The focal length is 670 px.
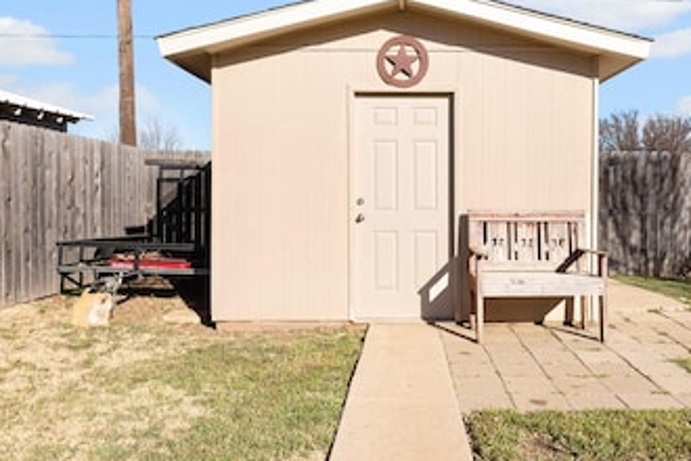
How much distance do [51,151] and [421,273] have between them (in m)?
5.20

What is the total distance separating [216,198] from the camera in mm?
6764

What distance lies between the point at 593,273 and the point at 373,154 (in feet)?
8.00

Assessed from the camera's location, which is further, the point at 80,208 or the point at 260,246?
the point at 80,208

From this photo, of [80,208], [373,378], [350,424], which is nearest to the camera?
[350,424]

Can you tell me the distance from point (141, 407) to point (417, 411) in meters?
1.76

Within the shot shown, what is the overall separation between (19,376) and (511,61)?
5.03 metres

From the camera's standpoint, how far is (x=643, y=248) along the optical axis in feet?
35.9

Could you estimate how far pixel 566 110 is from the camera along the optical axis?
645cm

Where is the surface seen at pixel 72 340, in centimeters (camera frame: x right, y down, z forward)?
(-250, 99, 654)

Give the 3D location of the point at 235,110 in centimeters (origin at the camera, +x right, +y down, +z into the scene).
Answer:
(-107, -121, 667)

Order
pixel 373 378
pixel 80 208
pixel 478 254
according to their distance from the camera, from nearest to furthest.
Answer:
pixel 373 378 → pixel 478 254 → pixel 80 208

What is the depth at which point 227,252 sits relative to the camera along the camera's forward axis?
6853 millimetres

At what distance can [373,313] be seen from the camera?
6861mm

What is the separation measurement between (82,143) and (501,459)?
26.0 ft

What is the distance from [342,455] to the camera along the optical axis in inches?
141

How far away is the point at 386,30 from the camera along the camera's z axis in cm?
652

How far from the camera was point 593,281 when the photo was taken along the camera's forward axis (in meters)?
5.95

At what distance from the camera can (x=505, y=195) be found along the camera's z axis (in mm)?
6582

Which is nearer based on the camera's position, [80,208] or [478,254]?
[478,254]

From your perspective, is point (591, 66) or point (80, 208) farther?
point (80, 208)

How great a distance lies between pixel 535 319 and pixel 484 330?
0.68 metres

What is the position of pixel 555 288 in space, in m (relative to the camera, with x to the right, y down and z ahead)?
(1.91, 0.51, 5.98)
